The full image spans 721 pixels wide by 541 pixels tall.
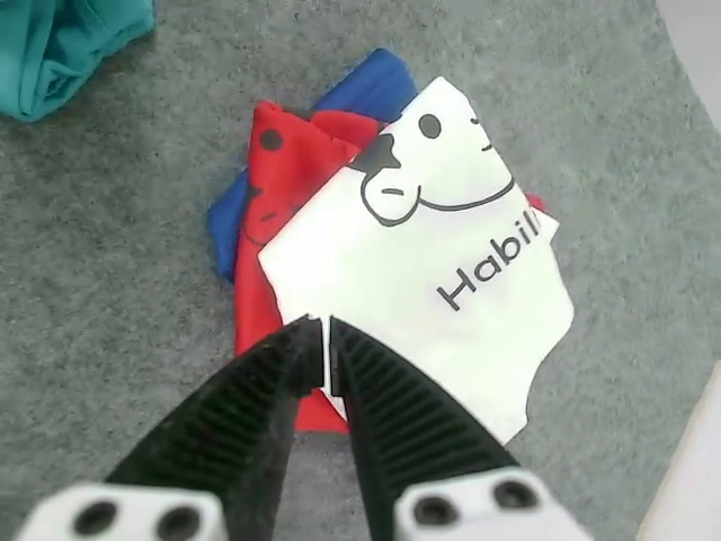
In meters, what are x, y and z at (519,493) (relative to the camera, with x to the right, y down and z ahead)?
(0.025, 0.035, 0.078)

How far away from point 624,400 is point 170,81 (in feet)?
1.273

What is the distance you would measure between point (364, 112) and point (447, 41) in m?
0.089

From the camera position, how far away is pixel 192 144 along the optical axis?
244 mm

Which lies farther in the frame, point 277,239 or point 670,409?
point 670,409

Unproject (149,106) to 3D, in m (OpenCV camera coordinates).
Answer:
(-0.093, -0.073, 0.235)

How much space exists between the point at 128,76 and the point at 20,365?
0.441ft

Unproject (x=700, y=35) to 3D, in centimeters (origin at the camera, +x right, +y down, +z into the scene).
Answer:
(27.3, -18.2, 40.1)

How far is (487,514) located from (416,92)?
0.238m

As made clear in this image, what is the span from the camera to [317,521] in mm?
289

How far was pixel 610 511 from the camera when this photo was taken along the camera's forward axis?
1.319ft

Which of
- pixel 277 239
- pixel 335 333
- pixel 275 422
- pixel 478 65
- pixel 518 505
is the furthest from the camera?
pixel 478 65

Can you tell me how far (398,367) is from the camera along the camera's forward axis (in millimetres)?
111

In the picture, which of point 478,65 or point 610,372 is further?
point 610,372

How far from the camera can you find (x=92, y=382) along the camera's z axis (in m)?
0.232

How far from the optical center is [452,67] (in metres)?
0.309

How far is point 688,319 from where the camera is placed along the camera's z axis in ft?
1.421

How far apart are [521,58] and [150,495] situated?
337mm

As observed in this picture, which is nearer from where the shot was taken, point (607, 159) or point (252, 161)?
point (252, 161)

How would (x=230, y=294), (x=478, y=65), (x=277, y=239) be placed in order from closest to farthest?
(x=277, y=239) → (x=230, y=294) → (x=478, y=65)

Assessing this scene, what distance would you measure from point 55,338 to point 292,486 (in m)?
0.143

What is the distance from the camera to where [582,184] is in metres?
0.366

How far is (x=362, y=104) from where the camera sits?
259 millimetres
